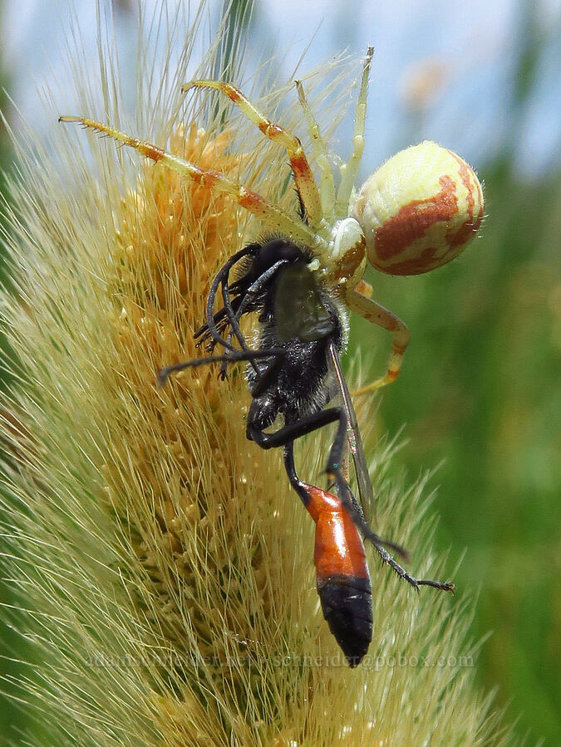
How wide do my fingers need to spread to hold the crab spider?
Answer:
about 0.014 metres
